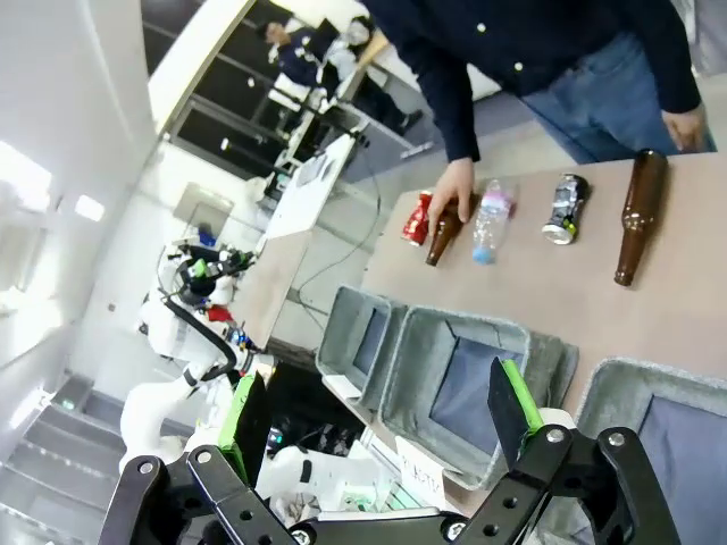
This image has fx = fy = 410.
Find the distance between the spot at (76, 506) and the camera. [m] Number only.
2.55

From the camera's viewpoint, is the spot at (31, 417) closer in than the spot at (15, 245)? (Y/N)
N

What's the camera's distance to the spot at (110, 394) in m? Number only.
4.74

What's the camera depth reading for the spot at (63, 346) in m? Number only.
4.19

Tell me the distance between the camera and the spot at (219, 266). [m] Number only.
0.84

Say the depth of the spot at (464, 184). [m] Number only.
0.84

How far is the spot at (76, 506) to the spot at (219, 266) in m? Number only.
3.39

